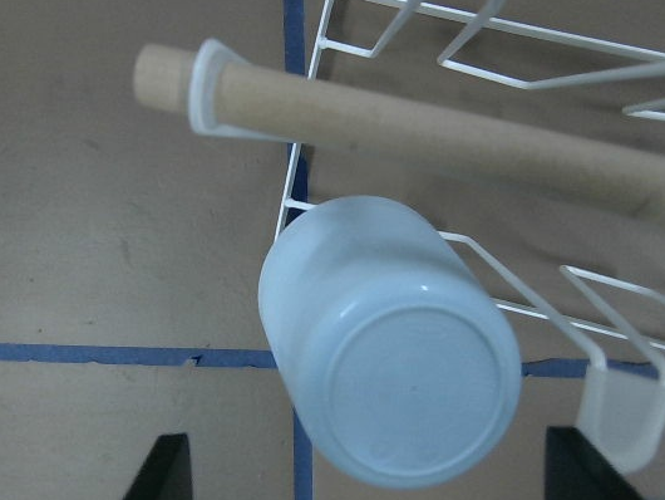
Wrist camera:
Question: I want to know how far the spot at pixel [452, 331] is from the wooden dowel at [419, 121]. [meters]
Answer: around 0.052 m

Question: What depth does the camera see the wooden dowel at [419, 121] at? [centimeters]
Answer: around 11.4 cm

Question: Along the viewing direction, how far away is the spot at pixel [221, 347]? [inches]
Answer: around 12.2 in

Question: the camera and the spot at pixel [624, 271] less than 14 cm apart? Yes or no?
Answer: no

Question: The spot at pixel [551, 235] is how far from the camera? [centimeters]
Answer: around 28.6 cm

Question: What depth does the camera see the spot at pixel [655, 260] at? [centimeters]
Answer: around 28.3 cm

